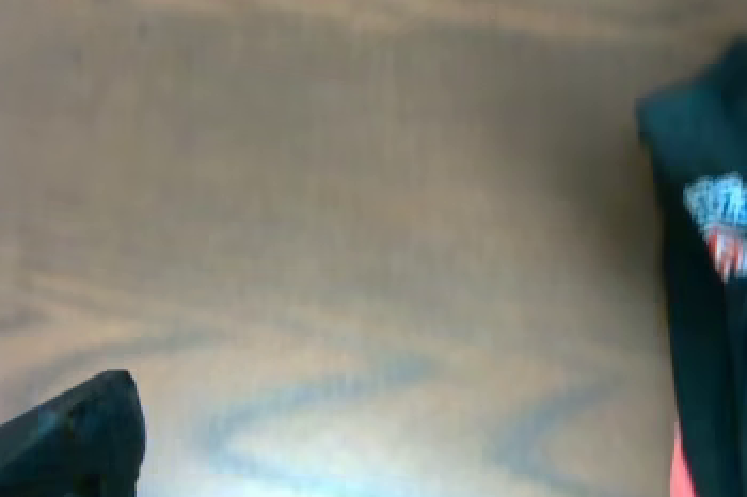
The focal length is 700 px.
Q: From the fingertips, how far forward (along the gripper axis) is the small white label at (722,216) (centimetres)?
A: 20.6 centimetres
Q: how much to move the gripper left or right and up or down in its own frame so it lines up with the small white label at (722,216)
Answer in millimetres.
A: Right by 110 millimetres / down by 77 millimetres
